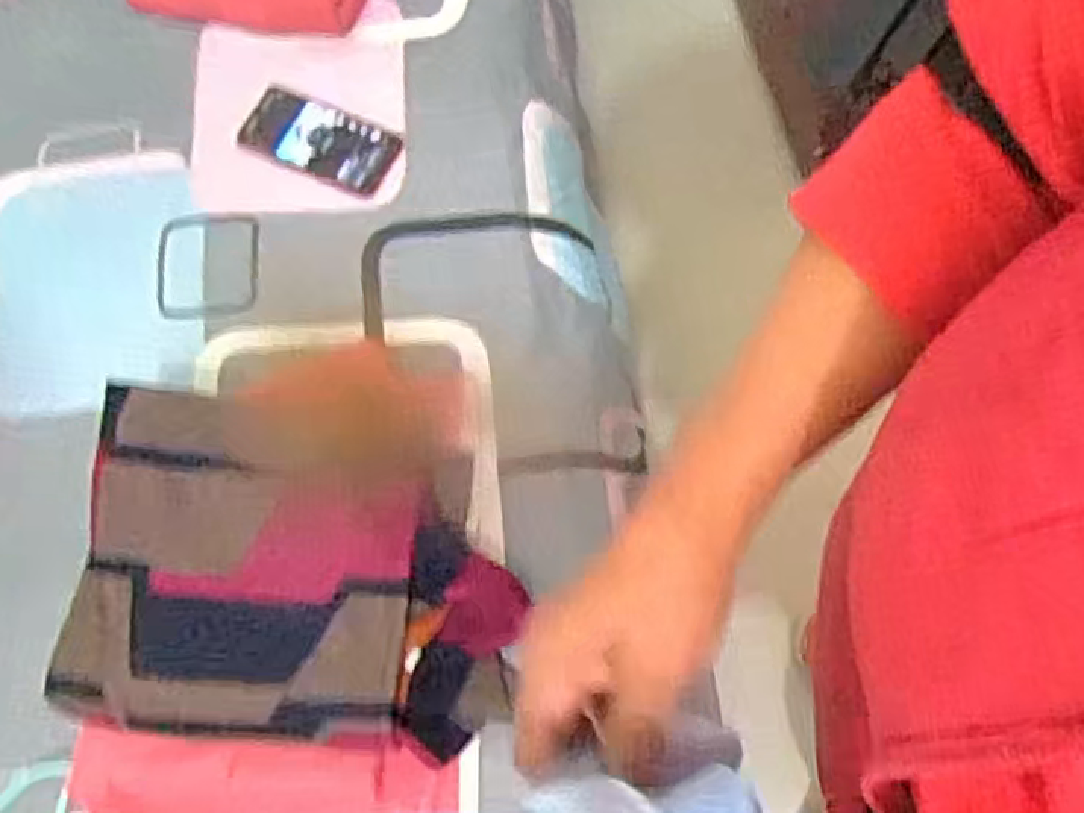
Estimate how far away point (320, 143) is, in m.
0.967
